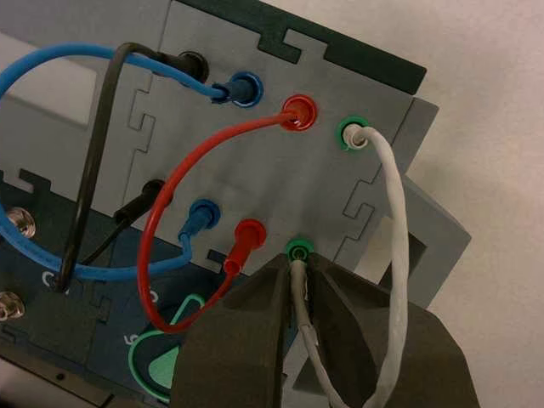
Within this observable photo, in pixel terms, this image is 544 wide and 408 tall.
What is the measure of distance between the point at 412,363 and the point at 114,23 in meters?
0.152

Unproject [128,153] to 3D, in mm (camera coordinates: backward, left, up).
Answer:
(-156, 62, 22)

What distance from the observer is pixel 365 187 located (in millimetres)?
145

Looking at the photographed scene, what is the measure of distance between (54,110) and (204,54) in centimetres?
7.4

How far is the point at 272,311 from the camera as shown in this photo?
87 mm

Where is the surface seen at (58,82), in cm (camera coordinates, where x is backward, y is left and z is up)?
(-15.2, 9.0, 5.2)

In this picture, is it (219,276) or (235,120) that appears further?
(219,276)

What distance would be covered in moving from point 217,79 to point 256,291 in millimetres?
82

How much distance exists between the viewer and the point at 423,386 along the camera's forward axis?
0.225 ft

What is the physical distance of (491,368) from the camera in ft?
0.818

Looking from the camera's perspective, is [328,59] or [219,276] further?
[219,276]

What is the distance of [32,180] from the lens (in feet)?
0.557

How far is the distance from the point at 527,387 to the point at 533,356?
0.085 feet

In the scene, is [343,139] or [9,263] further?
[9,263]

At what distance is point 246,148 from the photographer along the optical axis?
148mm

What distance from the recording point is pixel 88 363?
206 millimetres

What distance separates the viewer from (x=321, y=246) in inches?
6.16
